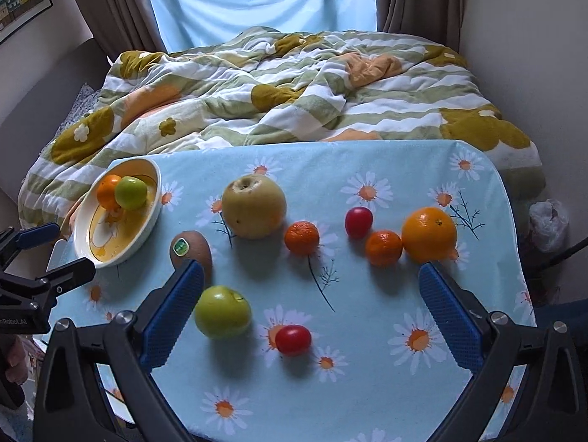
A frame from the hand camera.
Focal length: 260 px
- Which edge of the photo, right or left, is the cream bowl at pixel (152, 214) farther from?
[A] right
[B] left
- A
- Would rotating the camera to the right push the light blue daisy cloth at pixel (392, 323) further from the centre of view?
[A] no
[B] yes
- A
